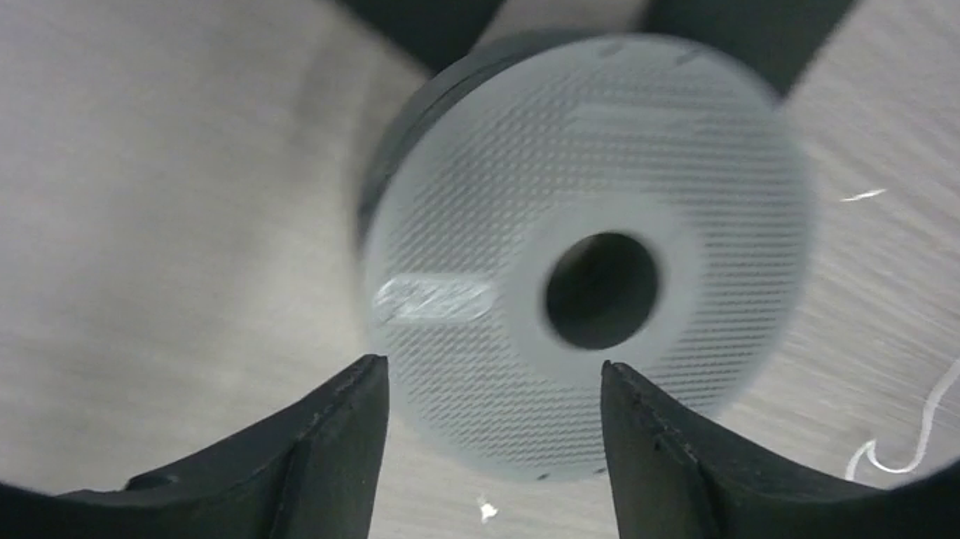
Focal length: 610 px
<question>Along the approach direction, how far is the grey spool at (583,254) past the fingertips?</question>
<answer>Approx. 0.096 meters.</answer>
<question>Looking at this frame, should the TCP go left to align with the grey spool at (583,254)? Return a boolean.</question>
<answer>False</answer>
